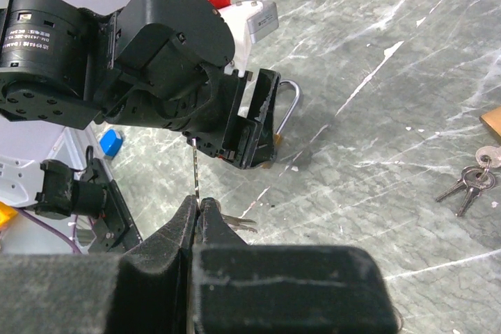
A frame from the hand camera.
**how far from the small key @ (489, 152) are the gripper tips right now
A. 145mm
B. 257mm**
B

